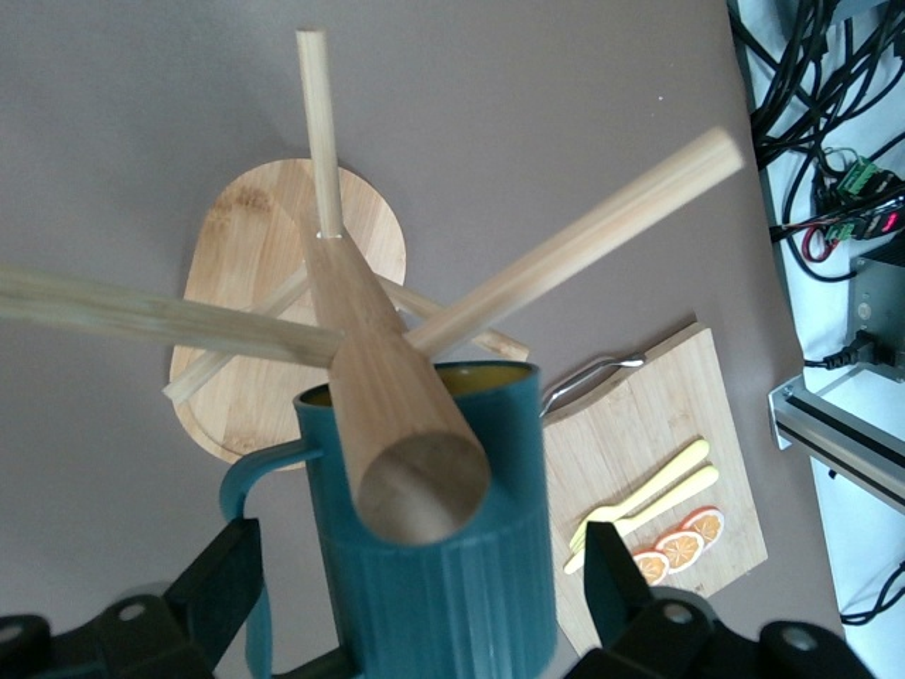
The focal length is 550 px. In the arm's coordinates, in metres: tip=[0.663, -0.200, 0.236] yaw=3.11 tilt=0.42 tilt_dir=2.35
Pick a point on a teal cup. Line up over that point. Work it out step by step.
Teal cup: pixel (463, 604)
Going straight down, the gripper lands at: (422, 552)
Error right in the image ≈ 0.002 m
Error up in the image ≈ 0.012 m, after correcting for the viewing angle (in raw pixels, the point is below the landing spot)
Image right, in the arm's axes = (cos(yaw), sin(yaw)) = (cos(3.11), sin(3.11)) = (-1.000, 0.032)
Image up, in the arm's axes = (-sin(yaw), cos(yaw)) = (-0.032, -1.000)
Move = error right × image right + error up × image up = 0.002 × (-1.000, 0.032) + 0.012 × (-0.032, -1.000) = (-0.002, -0.012) m
Target = tip + move = (0.663, -0.200) + (-0.002, -0.012) = (0.661, -0.212) m
Distance to move = √((-0.002)² + (-0.012)²) = 0.012 m
Lined up before moving (within 0.02 m)? 0.012 < 0.02, so yes
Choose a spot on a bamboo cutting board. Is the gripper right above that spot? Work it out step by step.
Bamboo cutting board: pixel (608, 439)
Going straight down, the gripper lands at: (422, 552)
Error right in the image ≈ 0.218 m
Error up in the image ≈ -0.131 m, after correcting for the viewing angle (in raw pixels, the point is above the landing spot)
Image right, in the arm's axes = (cos(yaw), sin(yaw)) = (cos(3.11), sin(3.11)) = (-1.000, 0.032)
Image up, in the arm's axes = (-sin(yaw), cos(yaw)) = (-0.032, -1.000)
Move = error right × image right + error up × image up = 0.218 × (-1.000, 0.032) + (-0.131) × (-0.032, -1.000) = (-0.214, 0.138) m
Target = tip + move = (0.663, -0.200) + (-0.214, 0.138) = (0.449, -0.062) m
Distance to move = √((-0.214)² + 0.138²) = 0.255 m
Lined up (within 0.02 m)? 0.255 ≥ 0.02, so no
